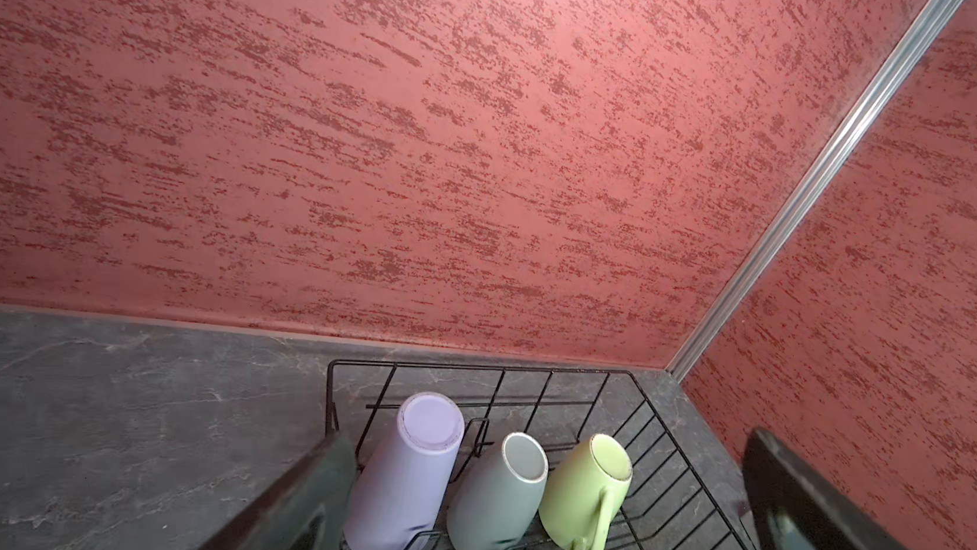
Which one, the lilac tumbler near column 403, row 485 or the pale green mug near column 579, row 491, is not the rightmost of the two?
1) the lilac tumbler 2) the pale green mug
1)
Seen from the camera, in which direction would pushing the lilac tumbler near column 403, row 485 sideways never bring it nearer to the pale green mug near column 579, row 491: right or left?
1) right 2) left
2)
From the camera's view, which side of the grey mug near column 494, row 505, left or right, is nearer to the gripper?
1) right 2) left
1)
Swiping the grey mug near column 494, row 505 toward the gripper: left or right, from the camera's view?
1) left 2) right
2)
